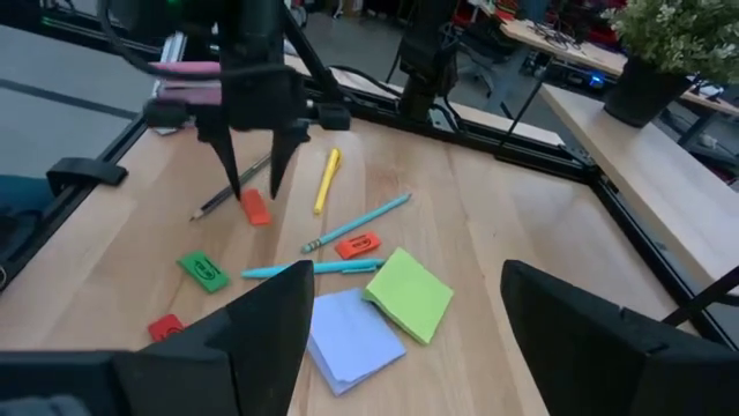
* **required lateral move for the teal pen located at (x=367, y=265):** left
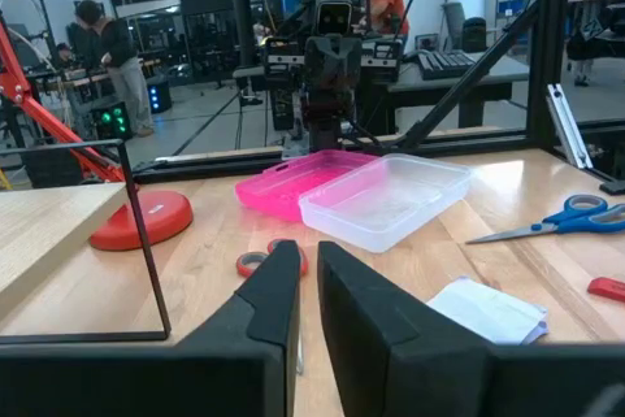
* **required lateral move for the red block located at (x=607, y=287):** right
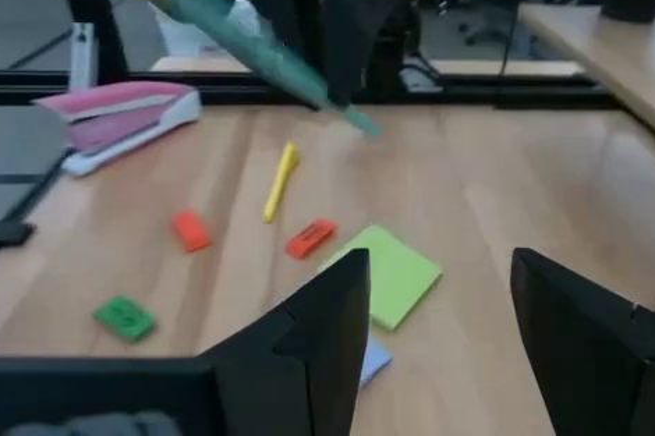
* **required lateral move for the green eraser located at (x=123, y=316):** left
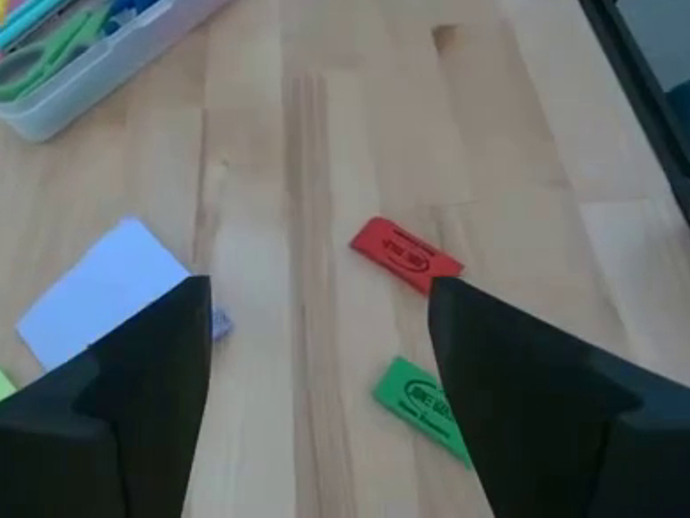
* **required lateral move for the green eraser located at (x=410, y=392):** right
